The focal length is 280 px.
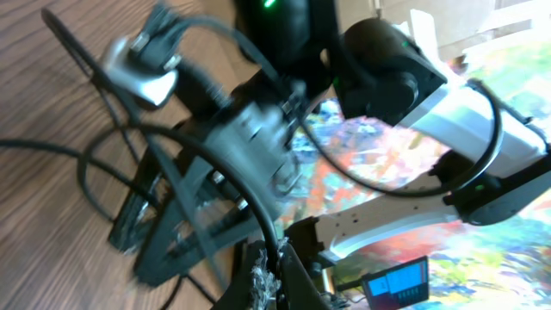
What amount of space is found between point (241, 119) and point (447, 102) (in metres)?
0.194

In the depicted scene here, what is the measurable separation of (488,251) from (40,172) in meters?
2.126

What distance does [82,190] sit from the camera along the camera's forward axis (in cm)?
25.0

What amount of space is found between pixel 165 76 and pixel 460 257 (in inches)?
80.11

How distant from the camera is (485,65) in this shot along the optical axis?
87.7cm

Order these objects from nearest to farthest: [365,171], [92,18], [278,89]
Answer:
[278,89] → [92,18] → [365,171]

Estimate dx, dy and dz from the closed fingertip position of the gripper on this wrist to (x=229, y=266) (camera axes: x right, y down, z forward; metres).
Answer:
(-0.080, 0.157, 0.386)

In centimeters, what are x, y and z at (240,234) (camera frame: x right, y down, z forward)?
(-2.0, 4.3, 15.3)

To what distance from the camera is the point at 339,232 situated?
427mm

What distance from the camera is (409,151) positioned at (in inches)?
43.78

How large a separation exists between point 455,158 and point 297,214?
1.045 meters

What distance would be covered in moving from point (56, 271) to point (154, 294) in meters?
0.114

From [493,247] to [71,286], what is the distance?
2060 millimetres

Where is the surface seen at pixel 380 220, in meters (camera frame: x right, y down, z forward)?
(0.150, 0.092, 0.401)

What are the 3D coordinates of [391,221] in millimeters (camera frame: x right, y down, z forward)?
(161, 92, 391)

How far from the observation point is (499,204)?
330 millimetres

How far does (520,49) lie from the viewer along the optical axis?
2.785 ft

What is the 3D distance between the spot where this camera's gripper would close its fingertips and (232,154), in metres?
0.064

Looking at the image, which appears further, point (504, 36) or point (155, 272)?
point (504, 36)

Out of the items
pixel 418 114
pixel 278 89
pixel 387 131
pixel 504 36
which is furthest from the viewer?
pixel 387 131

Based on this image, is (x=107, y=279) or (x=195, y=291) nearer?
(x=107, y=279)

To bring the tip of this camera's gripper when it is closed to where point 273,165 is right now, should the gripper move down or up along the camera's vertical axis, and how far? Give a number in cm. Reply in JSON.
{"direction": "up", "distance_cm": 2.8}

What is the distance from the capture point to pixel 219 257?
1.488 ft

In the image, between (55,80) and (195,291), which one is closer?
(55,80)

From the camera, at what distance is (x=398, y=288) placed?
1.575 m

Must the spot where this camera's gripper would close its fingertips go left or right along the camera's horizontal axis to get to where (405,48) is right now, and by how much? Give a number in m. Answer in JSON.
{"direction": "right", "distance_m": 0.098}

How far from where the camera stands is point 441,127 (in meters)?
0.265
